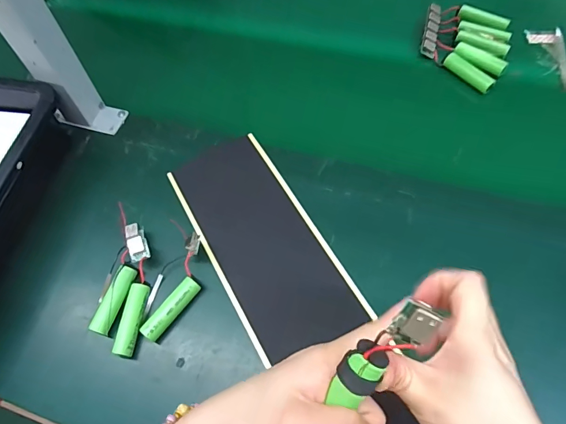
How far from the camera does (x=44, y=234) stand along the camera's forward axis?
0.41 meters

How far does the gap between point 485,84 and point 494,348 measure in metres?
0.38

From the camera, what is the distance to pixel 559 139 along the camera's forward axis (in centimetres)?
51.3

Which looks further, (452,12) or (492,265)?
(452,12)

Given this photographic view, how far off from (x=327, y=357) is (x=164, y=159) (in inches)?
12.53

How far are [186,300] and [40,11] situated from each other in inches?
11.92

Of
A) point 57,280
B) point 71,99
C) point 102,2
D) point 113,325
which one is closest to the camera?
point 113,325

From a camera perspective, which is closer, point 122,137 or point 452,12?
point 122,137

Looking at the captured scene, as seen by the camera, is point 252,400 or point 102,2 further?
point 102,2

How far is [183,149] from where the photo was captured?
1.481ft

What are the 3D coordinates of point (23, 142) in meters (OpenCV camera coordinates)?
(-0.261, -0.070, 0.377)

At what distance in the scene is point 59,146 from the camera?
1.442 feet

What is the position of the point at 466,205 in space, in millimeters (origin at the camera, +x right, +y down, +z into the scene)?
(193, -7, 423)

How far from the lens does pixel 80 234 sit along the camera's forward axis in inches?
16.13

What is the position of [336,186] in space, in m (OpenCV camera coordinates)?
(0.057, -0.027, 0.430)

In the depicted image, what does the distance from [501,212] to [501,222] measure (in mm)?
11

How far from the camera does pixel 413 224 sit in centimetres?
40.6

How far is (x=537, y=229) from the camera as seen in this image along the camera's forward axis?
40.9 centimetres

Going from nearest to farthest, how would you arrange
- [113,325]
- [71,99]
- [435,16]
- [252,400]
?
[252,400], [113,325], [71,99], [435,16]

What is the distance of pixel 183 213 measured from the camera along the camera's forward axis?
1.372 feet

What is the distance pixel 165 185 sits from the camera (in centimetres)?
43.2

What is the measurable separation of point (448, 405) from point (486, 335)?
0.146 feet

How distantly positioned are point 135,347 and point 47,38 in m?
0.31
